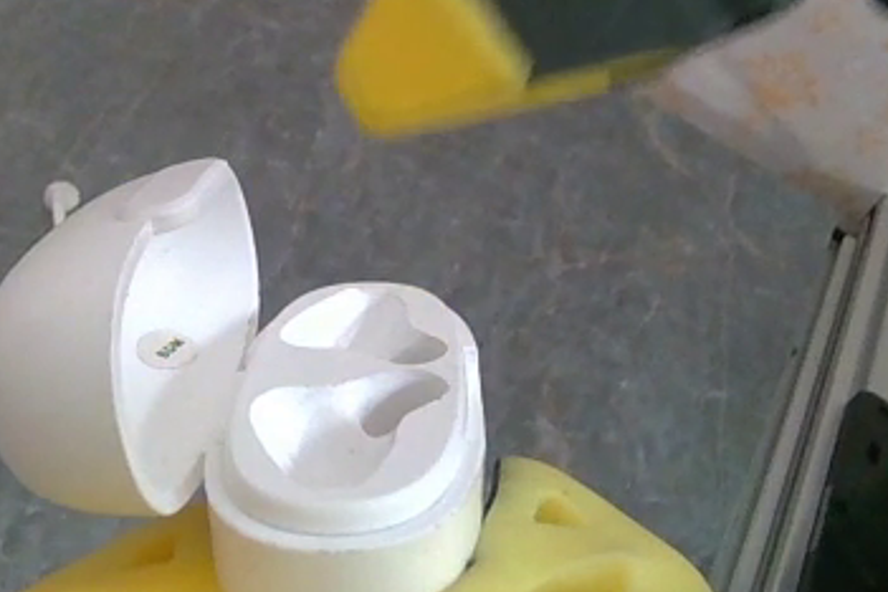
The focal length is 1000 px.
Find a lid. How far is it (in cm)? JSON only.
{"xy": [117, 332], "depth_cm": 7.6}
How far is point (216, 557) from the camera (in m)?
0.073
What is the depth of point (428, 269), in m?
0.528
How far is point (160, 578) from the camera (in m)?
0.075
